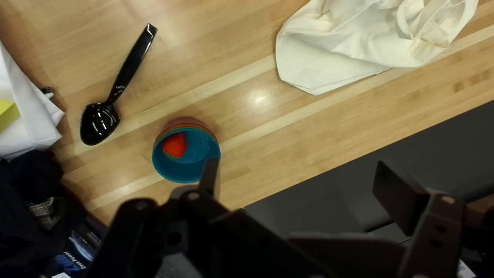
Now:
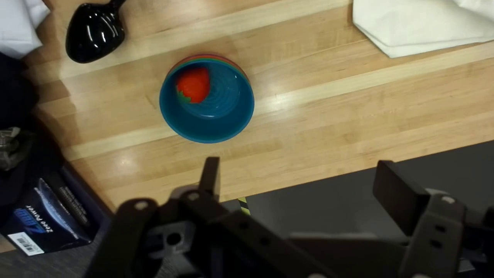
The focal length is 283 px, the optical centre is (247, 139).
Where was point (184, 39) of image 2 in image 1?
[162, 112]
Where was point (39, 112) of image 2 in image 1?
[64, 181]
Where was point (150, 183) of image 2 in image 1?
hidden
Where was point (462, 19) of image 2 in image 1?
[357, 62]
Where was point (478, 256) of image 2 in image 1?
on the gripper
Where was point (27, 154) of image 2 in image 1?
[62, 214]
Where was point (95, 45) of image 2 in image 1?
[100, 133]
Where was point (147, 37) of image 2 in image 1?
[136, 115]
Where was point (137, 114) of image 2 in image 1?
[137, 168]
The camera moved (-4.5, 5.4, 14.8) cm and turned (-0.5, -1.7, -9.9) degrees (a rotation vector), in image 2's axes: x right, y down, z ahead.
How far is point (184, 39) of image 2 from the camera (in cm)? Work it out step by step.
Match in image 1: (162, 112)
Lens distortion: small
Without the rotation = (162, 112) rotated by (0.5, 1.7, 9.9) degrees = (177, 96)
Disparity in y = 96 - 39 = 57 px
Pixels from centre = 96 - 139 = -43 px
Depth = (focal length * move down - pixels from centre * move ahead) / disparity = (283 * 5.4 - (-43) * 14.8) / 57 = (1528.2 - (-636.4)) / 57 = 2164.6 / 57 = 38.0 cm
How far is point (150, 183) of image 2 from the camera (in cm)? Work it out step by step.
Match in image 1: hidden, so can't triangulate
Depth ≈ 50.8 cm
